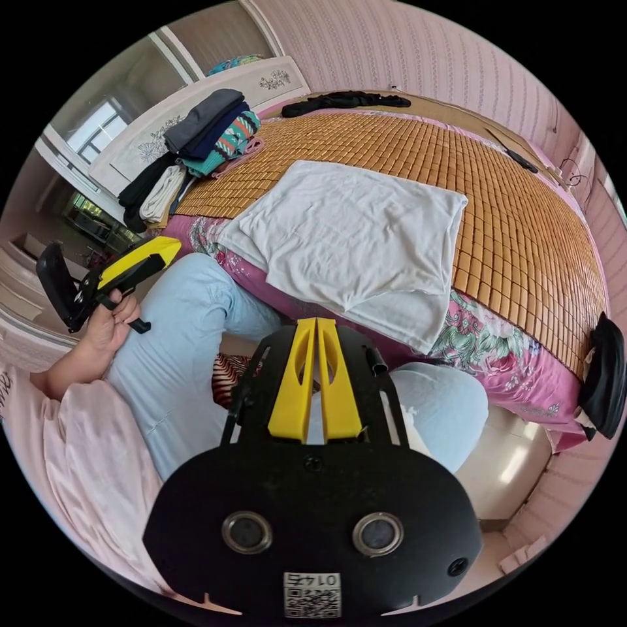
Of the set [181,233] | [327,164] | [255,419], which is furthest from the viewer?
[181,233]

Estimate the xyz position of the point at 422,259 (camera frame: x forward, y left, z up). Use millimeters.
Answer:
(229, -162, 86)

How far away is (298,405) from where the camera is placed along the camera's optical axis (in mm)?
66

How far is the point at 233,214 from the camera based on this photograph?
391 millimetres

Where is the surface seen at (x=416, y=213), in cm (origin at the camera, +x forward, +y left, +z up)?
(25.8, -18.3, 18.3)

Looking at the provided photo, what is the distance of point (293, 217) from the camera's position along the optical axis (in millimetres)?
326

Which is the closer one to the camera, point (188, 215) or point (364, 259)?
point (364, 259)

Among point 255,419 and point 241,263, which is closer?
point 255,419

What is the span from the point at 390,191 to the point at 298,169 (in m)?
0.229

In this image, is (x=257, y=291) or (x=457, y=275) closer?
(x=457, y=275)

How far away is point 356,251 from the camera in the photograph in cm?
27.5

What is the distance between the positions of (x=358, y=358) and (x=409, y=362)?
248 millimetres

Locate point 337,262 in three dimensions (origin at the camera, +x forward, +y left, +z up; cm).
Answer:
(28.0, -4.1, 9.0)

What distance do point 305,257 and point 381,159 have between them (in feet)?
1.225

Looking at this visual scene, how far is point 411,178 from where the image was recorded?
1.002ft

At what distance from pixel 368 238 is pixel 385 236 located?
0.028 metres

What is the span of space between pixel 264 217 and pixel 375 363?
1.200ft

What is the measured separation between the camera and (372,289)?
0.835ft

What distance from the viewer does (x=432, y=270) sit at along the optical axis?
0.719ft

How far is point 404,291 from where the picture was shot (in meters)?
0.240

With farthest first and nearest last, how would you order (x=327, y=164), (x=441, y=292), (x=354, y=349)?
(x=327, y=164) → (x=441, y=292) → (x=354, y=349)

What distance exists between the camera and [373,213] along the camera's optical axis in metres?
0.288

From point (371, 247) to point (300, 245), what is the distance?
0.396 feet
